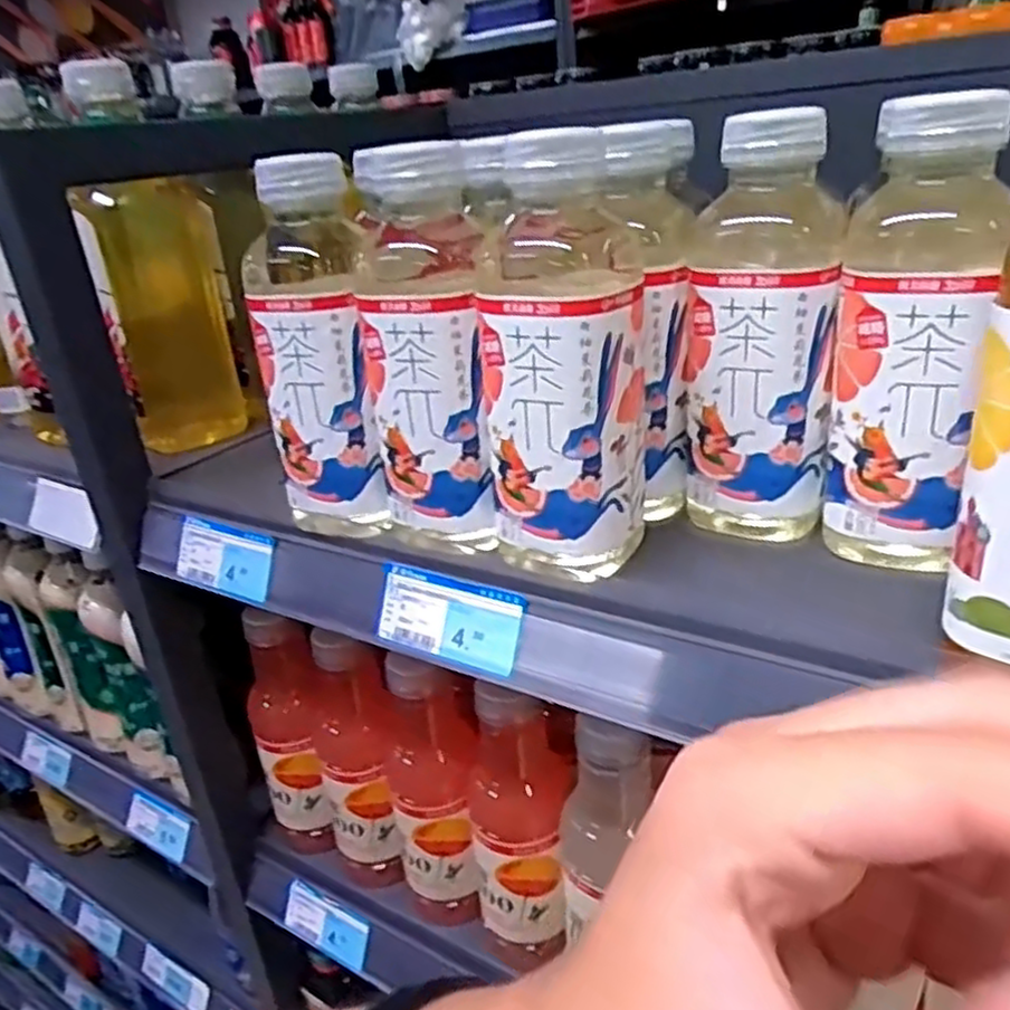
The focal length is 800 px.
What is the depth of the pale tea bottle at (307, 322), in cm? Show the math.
Edges: (292, 155), (334, 537)
Real size ≈ 19.4 cm
Apparent size = √((334 − 292)² + (537 − 155)²) = 384 px
Depth = focal length × real size ÷ apparent size = 800 × 19.4 ÷ 384 = 40.4 cm
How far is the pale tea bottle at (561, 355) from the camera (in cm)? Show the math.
Edges: (555, 127), (567, 578)
Real size ≈ 20.2 cm
Apparent size = √((567 − 555)² + (578 − 127)²) = 451 px
Depth = focal length × real size ÷ apparent size = 800 × 20.2 ÷ 451 = 35.8 cm
